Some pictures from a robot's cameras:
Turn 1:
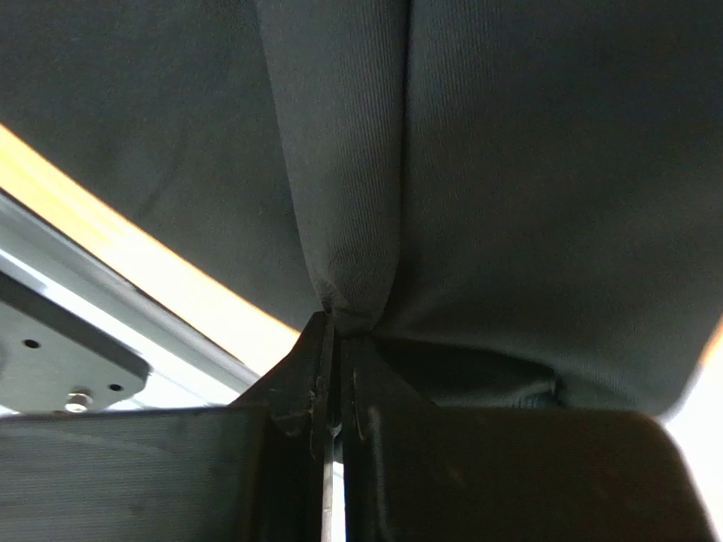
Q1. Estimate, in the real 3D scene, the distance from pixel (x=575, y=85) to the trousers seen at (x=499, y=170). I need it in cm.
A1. The distance separating pixel (x=575, y=85) and the trousers seen at (x=499, y=170) is roughly 2.9 centimetres.

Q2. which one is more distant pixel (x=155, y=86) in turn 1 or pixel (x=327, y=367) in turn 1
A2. Looking at pixel (x=155, y=86) in turn 1 and pixel (x=327, y=367) in turn 1, the one further back is pixel (x=155, y=86) in turn 1.

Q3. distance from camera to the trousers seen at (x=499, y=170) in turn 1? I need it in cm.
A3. In camera coordinates, the trousers seen at (x=499, y=170) in turn 1 has a depth of 14.4 centimetres.

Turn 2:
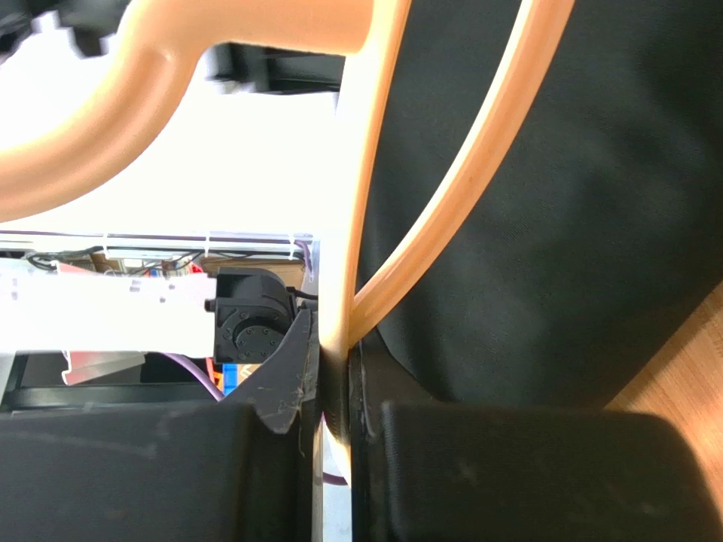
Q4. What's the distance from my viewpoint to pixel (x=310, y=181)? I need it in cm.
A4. The distance from the camera to pixel (x=310, y=181) comes out to 75.0 centimetres.

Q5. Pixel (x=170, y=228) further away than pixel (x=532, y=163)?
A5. Yep

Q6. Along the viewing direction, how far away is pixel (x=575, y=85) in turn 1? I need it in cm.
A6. The depth at pixel (x=575, y=85) in turn 1 is 13.2 centimetres.

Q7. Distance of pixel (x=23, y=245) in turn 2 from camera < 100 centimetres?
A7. Yep

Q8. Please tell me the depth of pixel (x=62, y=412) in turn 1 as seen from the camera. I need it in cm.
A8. Seen from the camera, pixel (x=62, y=412) in turn 1 lies at a depth of 22.3 centimetres.

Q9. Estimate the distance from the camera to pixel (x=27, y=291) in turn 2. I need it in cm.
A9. Along the camera's viewing axis, pixel (x=27, y=291) in turn 2 is 36.7 centimetres out.

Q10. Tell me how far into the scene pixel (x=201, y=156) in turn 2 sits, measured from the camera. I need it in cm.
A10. Judging by eye, pixel (x=201, y=156) in turn 2 is 68.9 centimetres from the camera.

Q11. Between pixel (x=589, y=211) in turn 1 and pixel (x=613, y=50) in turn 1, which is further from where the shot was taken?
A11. Measured from the camera, the farther of pixel (x=613, y=50) in turn 1 and pixel (x=589, y=211) in turn 1 is pixel (x=589, y=211) in turn 1.

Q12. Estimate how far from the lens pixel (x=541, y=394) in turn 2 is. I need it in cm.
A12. Pixel (x=541, y=394) in turn 2 has a depth from the camera of 18.3 centimetres.

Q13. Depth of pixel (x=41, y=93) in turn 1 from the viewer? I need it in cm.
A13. Seen from the camera, pixel (x=41, y=93) in turn 1 lies at a depth of 12.5 centimetres.

